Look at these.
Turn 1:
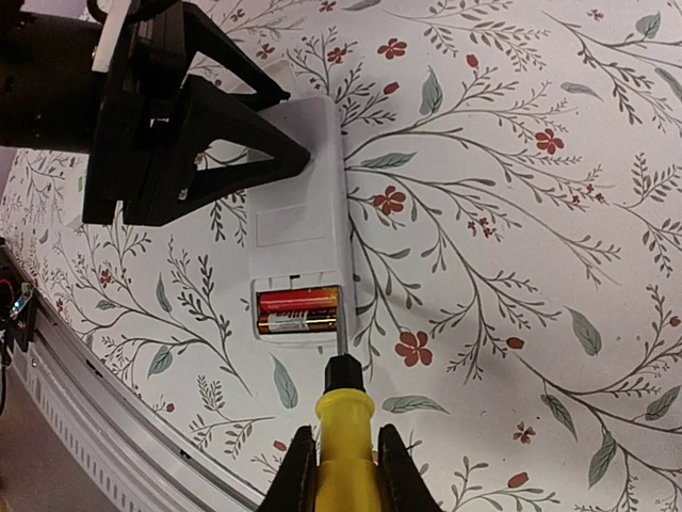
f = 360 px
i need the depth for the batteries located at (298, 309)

Around 17.5 cm.

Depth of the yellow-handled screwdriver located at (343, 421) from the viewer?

9.3 cm.

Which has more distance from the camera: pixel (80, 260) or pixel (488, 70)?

Looks like pixel (80, 260).

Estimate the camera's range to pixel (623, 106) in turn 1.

It's roughly 14.2 cm from the lens.

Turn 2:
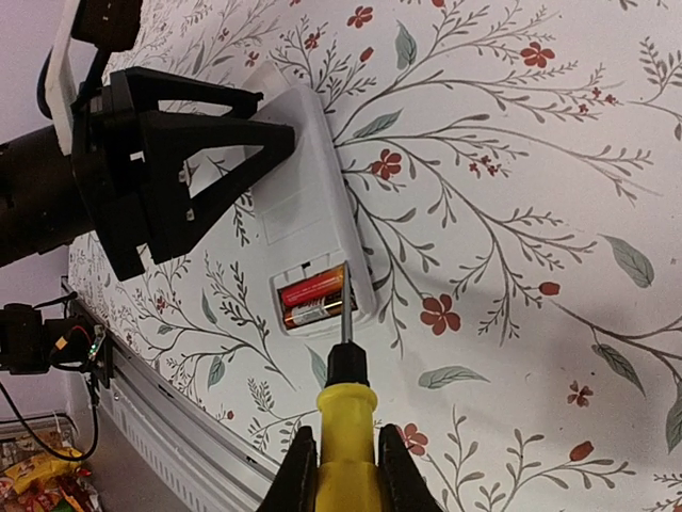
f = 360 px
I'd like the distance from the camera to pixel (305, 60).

20.2 cm.

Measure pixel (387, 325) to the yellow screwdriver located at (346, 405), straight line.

I get 7.1 cm.

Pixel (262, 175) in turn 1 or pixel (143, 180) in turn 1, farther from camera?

Farther: pixel (262, 175) in turn 1

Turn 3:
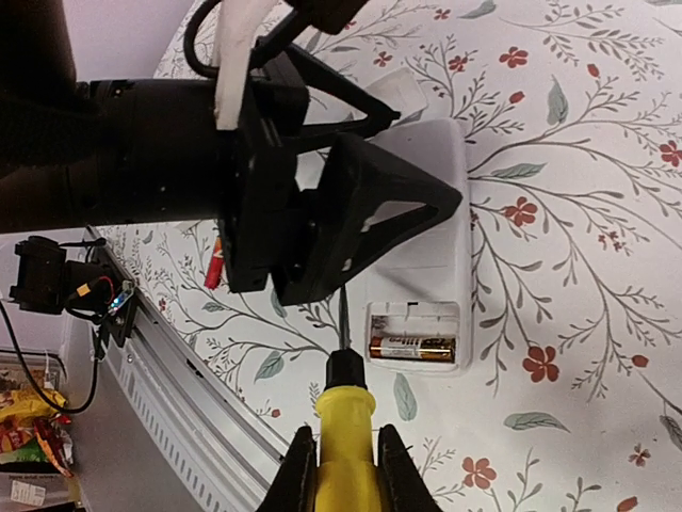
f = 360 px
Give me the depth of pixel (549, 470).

Its depth is about 13.1 cm.

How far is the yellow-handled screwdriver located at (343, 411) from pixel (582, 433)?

Around 11.9 cm, point to point.

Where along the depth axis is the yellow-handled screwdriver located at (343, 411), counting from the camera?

Depth: 9.7 cm.

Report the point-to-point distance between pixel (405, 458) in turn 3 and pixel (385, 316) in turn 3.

Approximately 10.9 cm.

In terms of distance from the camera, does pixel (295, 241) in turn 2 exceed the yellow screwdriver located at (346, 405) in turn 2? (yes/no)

yes

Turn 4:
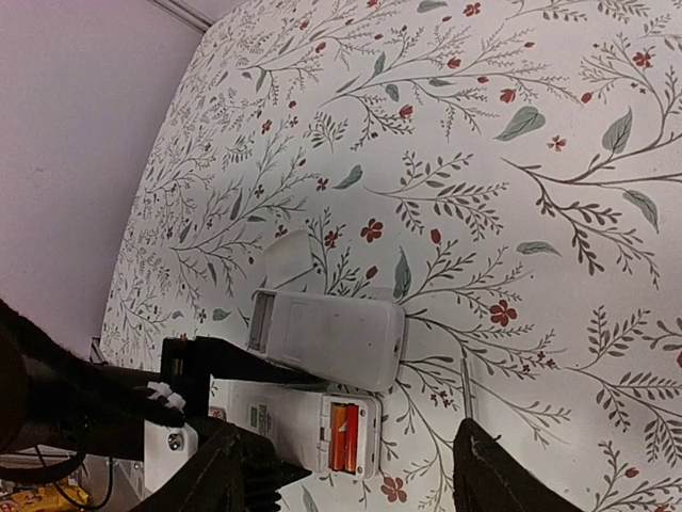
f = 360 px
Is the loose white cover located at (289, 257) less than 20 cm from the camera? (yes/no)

no

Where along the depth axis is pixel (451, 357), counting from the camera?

About 19.0 cm.

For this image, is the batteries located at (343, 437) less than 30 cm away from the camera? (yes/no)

yes

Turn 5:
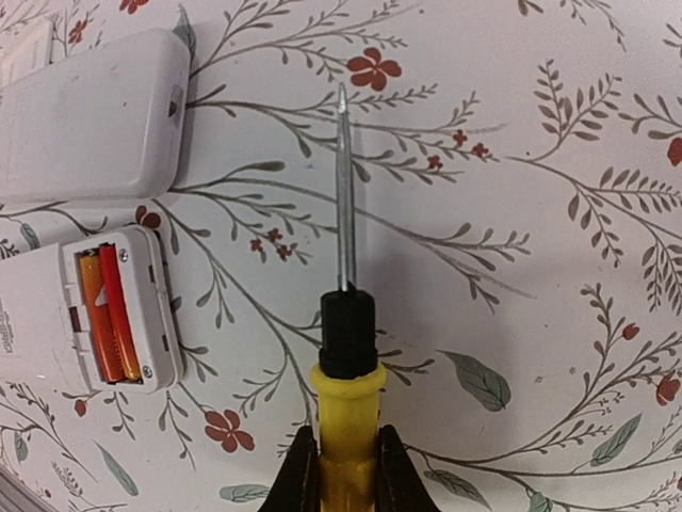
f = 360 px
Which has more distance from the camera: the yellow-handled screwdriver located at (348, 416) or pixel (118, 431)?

I think pixel (118, 431).

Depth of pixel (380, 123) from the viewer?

About 9.5 cm.

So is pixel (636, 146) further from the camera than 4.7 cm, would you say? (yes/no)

yes

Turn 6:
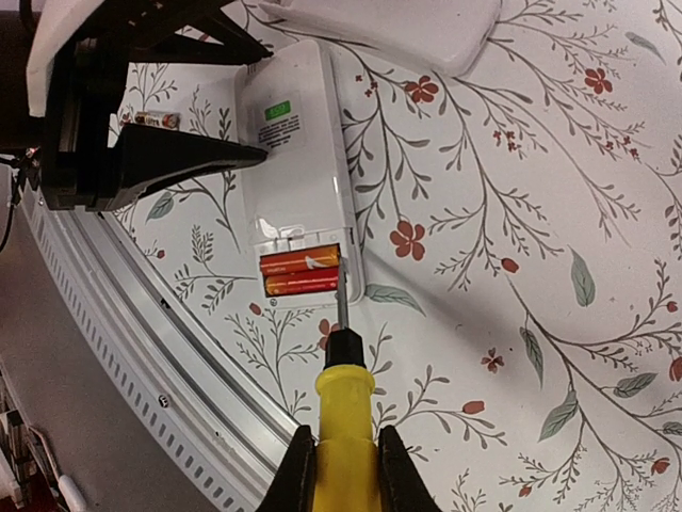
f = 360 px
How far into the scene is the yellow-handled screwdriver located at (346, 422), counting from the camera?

9.2 cm or so.

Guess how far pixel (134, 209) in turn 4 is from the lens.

59.5 cm.

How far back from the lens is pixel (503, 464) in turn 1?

I'd estimate 14.4 cm.

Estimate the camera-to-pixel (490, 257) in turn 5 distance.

It's 9.3 cm away.

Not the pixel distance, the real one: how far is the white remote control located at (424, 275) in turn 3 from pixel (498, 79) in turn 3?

Best guess: 12.2 cm.

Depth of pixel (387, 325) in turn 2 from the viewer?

Estimated at 16.6 cm.

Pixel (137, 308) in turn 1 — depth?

23.5 cm, roughly.

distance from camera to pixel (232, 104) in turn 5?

Close to 10.1 cm.

